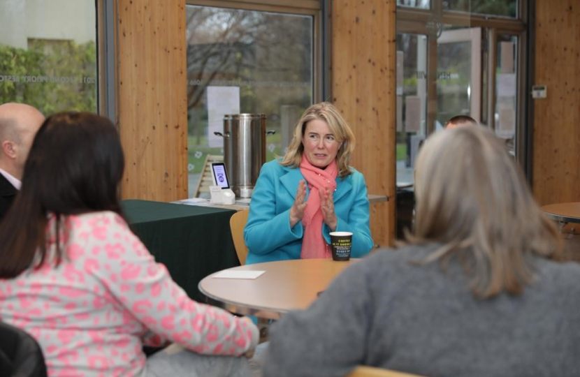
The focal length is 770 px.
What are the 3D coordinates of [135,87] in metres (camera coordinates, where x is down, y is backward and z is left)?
(-0.73, -5.52, 1.11)

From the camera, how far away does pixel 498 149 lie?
1479 mm

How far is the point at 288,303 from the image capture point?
7.37 ft

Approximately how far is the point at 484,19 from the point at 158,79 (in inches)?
172

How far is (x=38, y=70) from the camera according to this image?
5297 millimetres

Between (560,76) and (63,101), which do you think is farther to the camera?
(560,76)

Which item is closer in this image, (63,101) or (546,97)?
(63,101)

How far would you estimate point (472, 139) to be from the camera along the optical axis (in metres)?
1.47

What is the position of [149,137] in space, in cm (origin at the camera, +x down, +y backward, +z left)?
(-37, -559, 102)

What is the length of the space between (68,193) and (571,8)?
828 cm

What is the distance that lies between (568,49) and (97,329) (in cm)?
820

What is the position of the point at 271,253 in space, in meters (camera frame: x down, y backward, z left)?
(0.29, -3.48, 0.08)

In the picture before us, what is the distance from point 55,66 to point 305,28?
2523 mm

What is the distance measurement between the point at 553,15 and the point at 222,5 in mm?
4349

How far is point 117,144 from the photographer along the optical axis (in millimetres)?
1873

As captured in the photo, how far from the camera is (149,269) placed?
181cm

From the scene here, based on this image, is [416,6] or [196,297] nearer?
[196,297]

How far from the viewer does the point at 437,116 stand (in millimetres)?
7734

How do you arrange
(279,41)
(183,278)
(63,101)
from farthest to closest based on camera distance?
(279,41) → (63,101) → (183,278)

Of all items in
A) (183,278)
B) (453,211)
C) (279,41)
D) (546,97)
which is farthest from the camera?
(546,97)

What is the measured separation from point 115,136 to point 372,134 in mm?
5126

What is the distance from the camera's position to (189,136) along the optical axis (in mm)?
6277

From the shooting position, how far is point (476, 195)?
1.43 meters
